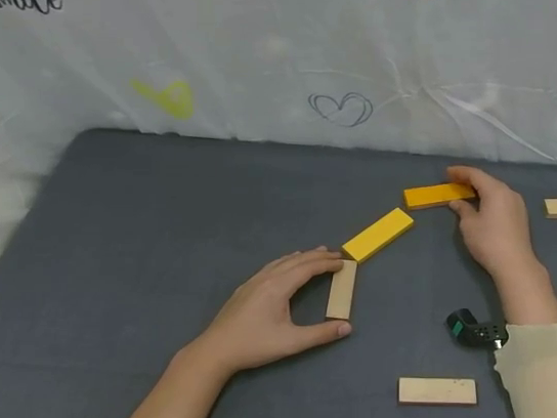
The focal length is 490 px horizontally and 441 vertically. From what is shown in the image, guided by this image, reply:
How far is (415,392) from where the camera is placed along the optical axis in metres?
0.460

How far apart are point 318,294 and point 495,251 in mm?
199

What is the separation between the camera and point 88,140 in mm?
739

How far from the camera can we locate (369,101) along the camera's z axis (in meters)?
0.572

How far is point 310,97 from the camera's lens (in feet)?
1.936

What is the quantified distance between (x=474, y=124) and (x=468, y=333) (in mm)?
279

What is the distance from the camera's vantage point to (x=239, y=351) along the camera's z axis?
47.3 cm

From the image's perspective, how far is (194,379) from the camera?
1.533 ft

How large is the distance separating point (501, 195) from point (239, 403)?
0.357 metres

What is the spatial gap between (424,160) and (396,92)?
0.160 m

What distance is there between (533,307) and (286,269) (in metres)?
0.253

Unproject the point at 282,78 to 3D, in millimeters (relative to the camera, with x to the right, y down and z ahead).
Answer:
(6, -167, 569)

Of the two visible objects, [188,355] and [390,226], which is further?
[390,226]

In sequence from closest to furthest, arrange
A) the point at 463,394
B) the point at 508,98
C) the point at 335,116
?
the point at 463,394
the point at 508,98
the point at 335,116

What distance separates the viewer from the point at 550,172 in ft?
1.925

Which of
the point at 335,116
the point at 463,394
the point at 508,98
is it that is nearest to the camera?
the point at 463,394

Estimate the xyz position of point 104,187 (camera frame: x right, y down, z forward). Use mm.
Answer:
(-216, -31, 683)

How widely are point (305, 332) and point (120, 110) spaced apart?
1.357 ft

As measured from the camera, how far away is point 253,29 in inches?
20.05

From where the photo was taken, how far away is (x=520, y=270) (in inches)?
18.16

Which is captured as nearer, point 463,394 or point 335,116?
point 463,394

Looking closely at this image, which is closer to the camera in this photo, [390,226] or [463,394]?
[463,394]

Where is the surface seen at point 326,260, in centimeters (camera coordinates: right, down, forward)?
(5.3, 6.2, 53.0)
